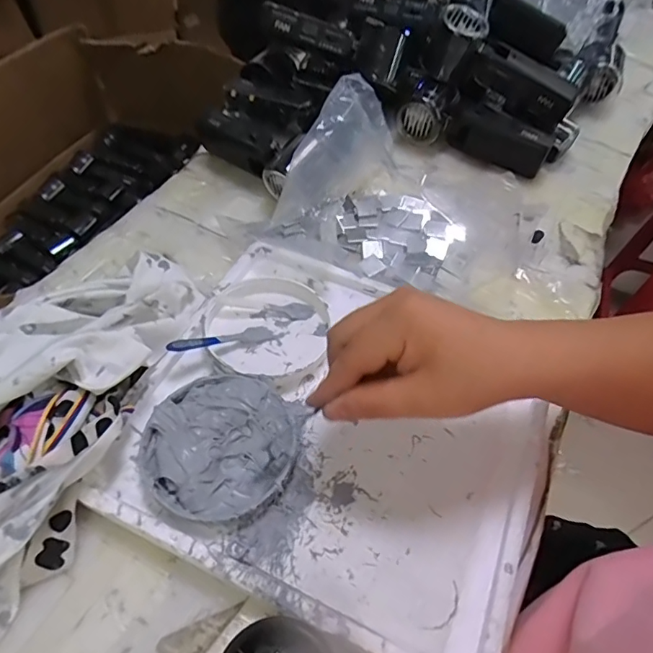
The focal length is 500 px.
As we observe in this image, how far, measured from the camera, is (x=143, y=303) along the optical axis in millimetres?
360

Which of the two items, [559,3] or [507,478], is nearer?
[507,478]

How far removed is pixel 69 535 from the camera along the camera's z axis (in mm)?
298

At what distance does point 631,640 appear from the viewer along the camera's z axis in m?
0.20

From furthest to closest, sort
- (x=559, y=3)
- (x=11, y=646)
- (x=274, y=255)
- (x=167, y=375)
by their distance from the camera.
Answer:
1. (x=559, y=3)
2. (x=274, y=255)
3. (x=167, y=375)
4. (x=11, y=646)

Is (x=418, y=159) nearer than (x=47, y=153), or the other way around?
(x=418, y=159)

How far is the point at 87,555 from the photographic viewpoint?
304 mm

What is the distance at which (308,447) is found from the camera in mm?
342

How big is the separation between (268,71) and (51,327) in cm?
37.3

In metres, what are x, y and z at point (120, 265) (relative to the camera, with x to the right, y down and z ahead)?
(-0.188, -0.056, 0.458)

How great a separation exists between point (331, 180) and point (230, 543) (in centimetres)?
36.2

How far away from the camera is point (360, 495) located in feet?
1.06

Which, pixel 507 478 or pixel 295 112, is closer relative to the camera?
pixel 507 478

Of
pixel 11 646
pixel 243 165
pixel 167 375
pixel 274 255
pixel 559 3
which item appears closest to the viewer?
pixel 11 646

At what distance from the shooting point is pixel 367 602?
28.3 centimetres

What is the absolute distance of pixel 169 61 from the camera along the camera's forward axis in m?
0.89

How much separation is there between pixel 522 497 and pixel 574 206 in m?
0.33

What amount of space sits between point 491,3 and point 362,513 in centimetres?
55.3

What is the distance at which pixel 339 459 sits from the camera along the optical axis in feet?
1.11

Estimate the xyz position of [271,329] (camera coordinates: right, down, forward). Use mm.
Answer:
(-44, 2, 400)

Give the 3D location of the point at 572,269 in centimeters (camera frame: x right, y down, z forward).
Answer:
(23.1, -5.3, 47.0)

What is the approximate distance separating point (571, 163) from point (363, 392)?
0.43m

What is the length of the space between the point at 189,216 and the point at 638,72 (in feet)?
1.93
